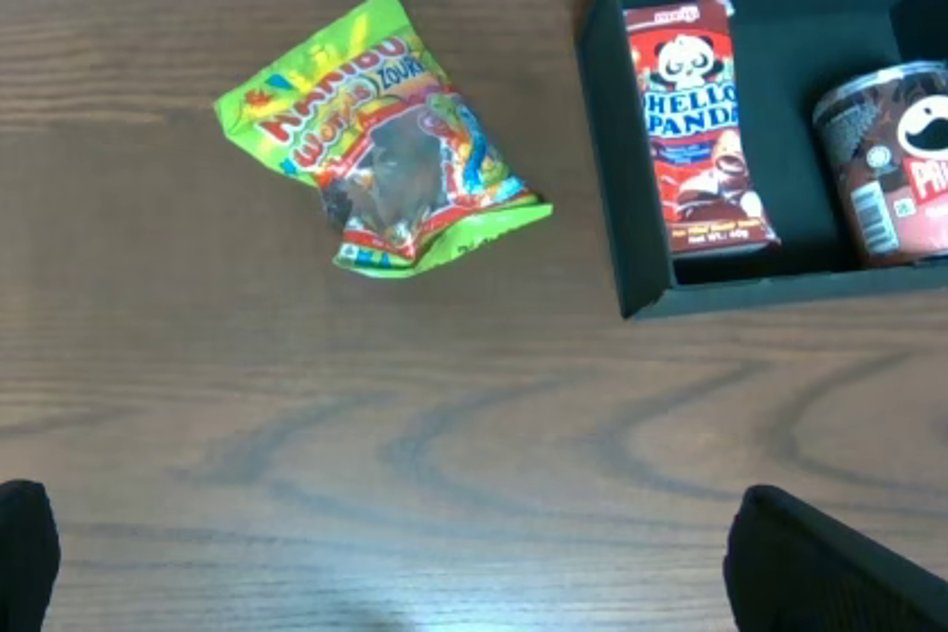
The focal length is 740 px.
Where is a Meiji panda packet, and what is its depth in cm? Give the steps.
Position in the image: (682, 55)
Endpoints: (675, 5), (725, 250)
Span in the image = √((725 - 675)² + (250 - 5)²) = 250 px
Real span ≈ 13.9 cm
Depth = focal length · real span / span in the image = 740 · 13.9 / 250 = 41.1 cm
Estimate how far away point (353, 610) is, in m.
0.396
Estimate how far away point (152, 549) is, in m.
0.410
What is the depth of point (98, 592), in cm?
40.6
